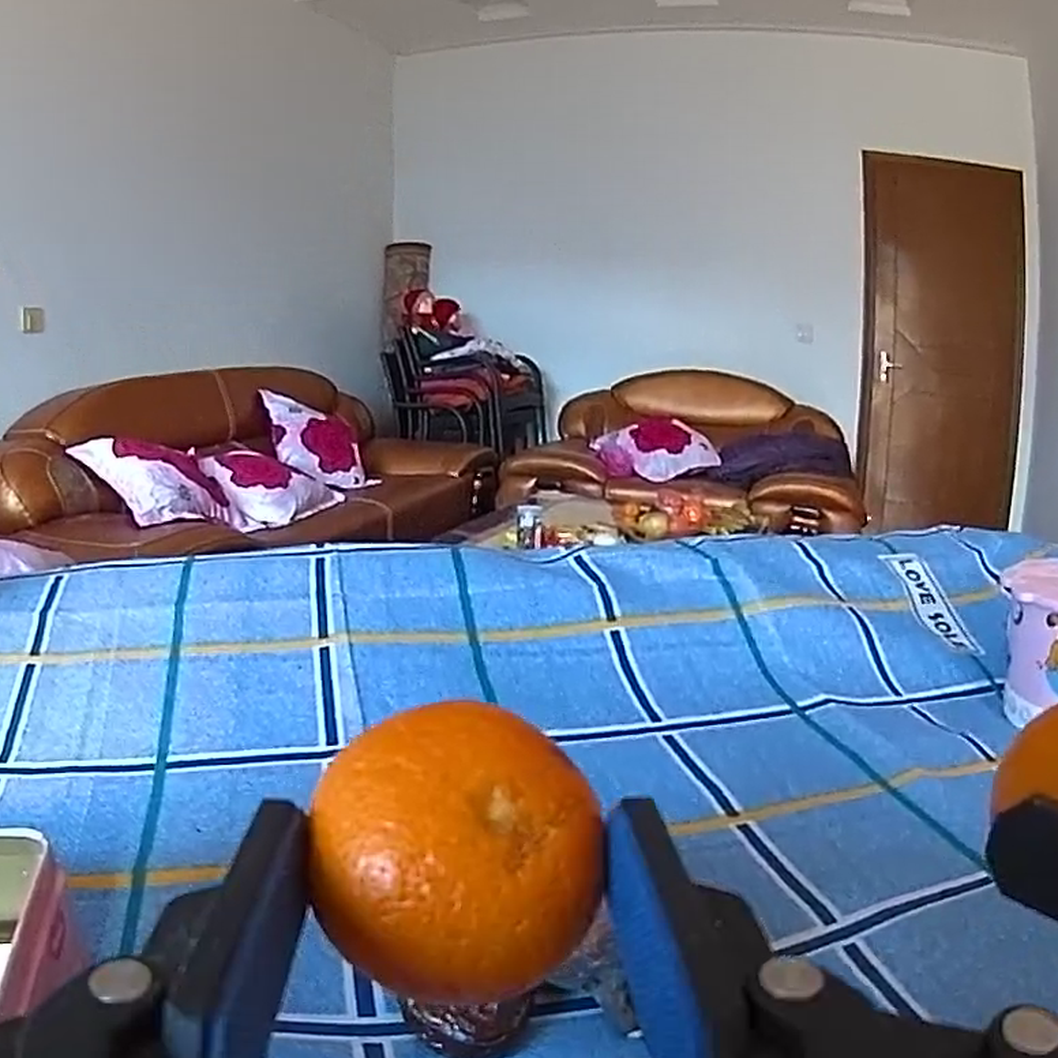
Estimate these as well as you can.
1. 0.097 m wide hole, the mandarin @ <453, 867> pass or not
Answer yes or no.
yes
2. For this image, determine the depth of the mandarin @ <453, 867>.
10.5 cm
